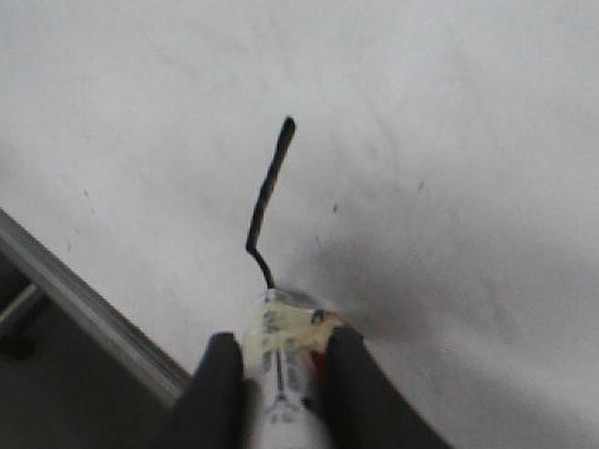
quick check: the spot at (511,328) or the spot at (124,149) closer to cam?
the spot at (511,328)
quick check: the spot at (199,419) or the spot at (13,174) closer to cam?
the spot at (199,419)
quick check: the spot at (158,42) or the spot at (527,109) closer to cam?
the spot at (527,109)
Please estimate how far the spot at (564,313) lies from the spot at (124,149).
15.8 cm
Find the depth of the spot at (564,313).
15.1 cm
